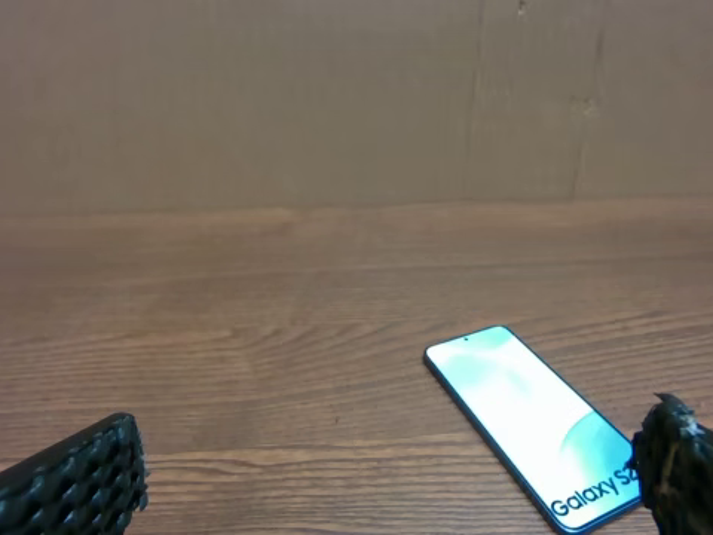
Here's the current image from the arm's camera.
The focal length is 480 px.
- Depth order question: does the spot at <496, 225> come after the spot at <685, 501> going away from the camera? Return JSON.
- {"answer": true}
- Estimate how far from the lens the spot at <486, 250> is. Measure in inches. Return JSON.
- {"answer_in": 20.0}
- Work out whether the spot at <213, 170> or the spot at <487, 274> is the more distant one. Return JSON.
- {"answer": "spot at <213, 170>"}
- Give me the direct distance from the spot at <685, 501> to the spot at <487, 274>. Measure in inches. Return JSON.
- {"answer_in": 15.9}
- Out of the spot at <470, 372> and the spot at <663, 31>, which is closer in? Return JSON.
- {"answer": "spot at <470, 372>"}
